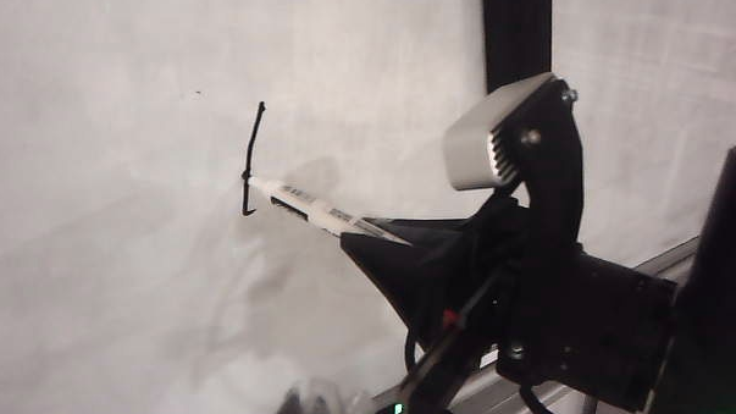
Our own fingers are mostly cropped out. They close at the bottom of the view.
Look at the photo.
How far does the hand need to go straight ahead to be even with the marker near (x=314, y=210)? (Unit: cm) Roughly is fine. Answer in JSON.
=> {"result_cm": 20}
